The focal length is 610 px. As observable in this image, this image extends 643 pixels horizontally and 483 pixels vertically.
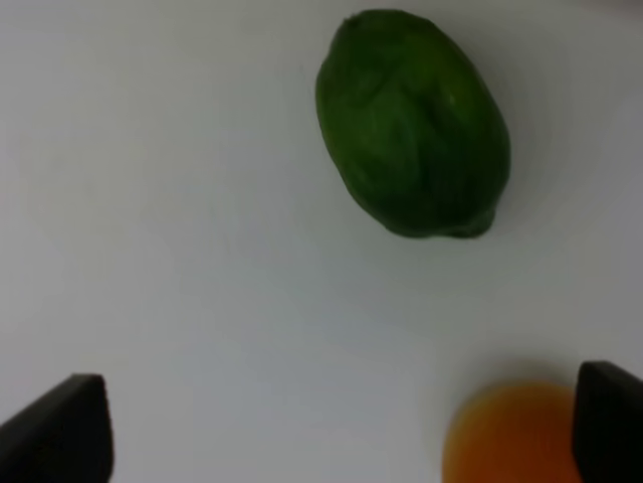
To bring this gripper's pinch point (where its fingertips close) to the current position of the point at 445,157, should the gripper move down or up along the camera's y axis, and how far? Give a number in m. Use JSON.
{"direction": "up", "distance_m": 0.060}

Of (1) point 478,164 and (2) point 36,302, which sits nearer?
(1) point 478,164

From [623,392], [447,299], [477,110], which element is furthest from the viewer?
[447,299]

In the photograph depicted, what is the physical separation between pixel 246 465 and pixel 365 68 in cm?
18.5

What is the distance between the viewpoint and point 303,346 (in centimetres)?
28.1

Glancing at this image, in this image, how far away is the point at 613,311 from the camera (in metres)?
0.265

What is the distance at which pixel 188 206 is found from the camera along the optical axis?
0.287 meters

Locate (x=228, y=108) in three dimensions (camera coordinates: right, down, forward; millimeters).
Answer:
(-44, -62, 283)

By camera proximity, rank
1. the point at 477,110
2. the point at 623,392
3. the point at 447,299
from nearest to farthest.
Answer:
the point at 623,392 → the point at 477,110 → the point at 447,299

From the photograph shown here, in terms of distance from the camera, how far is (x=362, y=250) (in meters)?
0.278

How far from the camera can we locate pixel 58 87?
11.49 inches

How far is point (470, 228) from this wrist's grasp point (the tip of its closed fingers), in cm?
13.1

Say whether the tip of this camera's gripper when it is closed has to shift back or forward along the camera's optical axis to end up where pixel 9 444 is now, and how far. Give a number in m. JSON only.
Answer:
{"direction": "back", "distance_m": 0.028}

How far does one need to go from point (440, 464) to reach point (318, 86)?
172mm

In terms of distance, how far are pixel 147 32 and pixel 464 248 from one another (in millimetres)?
176

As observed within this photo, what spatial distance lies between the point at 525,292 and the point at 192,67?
0.596ft

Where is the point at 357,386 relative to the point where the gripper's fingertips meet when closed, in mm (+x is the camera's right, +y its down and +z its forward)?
(13, 35, 159)

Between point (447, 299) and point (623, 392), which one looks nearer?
point (623, 392)

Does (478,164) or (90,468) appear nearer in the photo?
(90,468)

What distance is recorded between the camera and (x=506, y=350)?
271 mm

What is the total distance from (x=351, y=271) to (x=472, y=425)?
83mm

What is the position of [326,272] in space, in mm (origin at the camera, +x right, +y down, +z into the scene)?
(1, 13, 280)

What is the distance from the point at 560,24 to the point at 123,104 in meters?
0.199

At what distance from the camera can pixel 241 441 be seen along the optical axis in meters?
0.286

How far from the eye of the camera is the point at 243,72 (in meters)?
0.282

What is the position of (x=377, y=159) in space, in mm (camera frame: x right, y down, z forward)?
(19, -30, 223)

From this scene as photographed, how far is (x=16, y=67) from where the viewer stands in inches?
11.58
